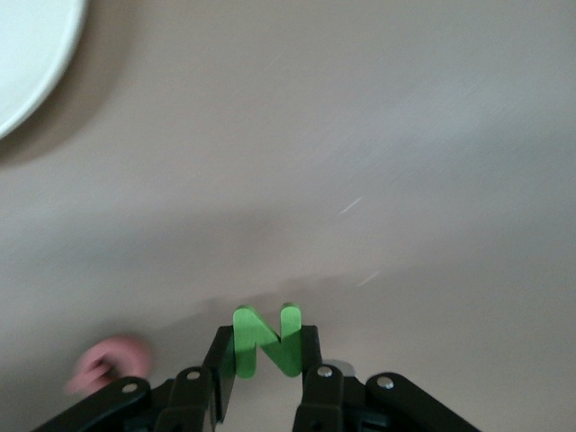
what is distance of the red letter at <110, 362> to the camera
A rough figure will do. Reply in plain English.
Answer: From where the picture was taken, the red letter at <110, 362> is about 19 centimeters away.
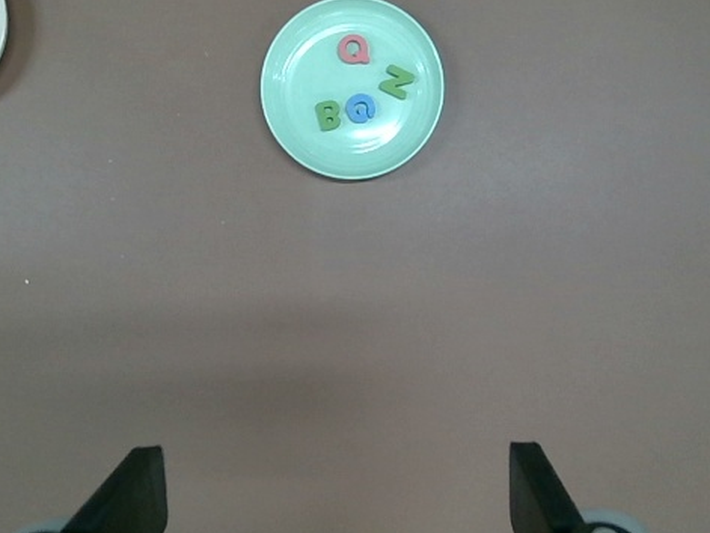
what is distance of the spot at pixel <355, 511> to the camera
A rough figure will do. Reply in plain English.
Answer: From where the picture was taken, the spot at pixel <355, 511> is about 68 centimeters away.
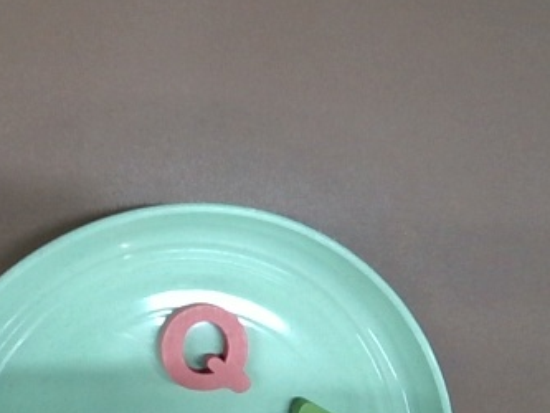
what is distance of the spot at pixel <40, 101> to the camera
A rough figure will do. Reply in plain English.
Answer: From where the picture was taken, the spot at pixel <40, 101> is about 23 centimeters away.
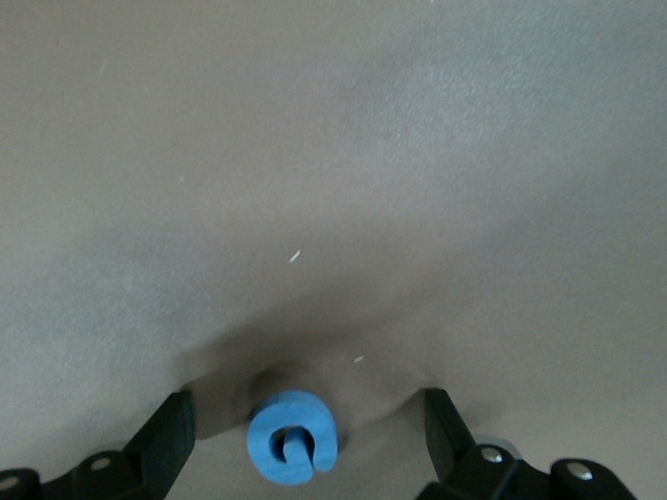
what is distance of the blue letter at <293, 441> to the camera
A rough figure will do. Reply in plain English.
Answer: From where the picture was taken, the blue letter at <293, 441> is about 14 centimeters away.
